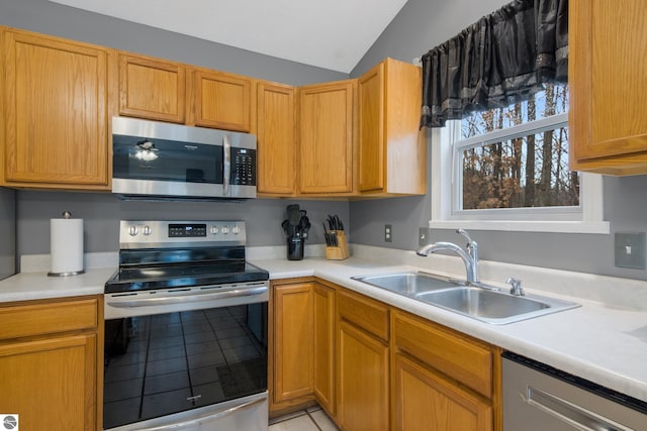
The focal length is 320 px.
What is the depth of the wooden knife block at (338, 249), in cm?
250.6
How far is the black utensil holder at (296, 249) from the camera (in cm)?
244.7
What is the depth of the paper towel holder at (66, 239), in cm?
179.8
